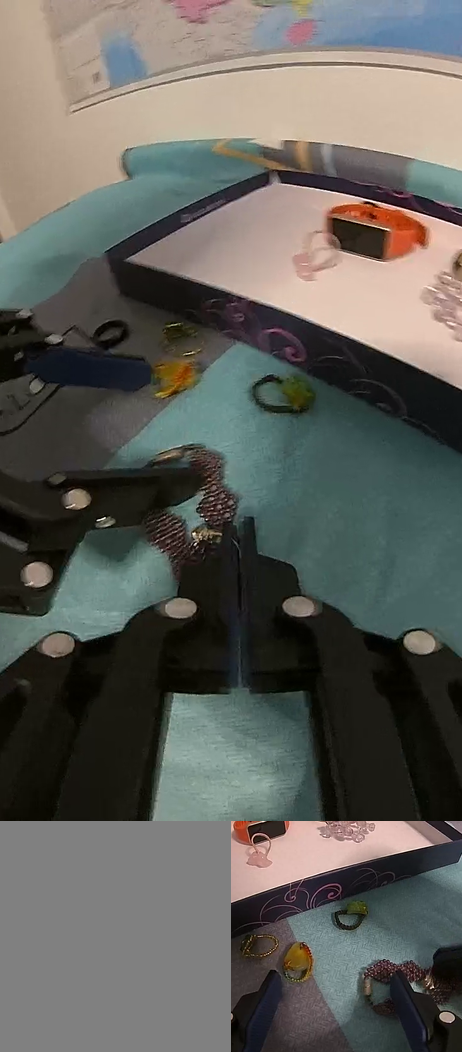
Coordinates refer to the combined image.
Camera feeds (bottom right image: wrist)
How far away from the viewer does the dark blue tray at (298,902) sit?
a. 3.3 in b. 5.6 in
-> b
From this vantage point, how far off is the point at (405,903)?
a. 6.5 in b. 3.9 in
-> a
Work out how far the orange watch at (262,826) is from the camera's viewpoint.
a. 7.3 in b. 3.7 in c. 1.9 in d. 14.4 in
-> a
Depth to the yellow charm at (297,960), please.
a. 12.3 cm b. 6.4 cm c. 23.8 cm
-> a
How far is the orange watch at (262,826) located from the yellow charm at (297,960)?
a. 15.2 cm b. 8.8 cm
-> a
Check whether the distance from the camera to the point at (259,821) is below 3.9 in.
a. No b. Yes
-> a
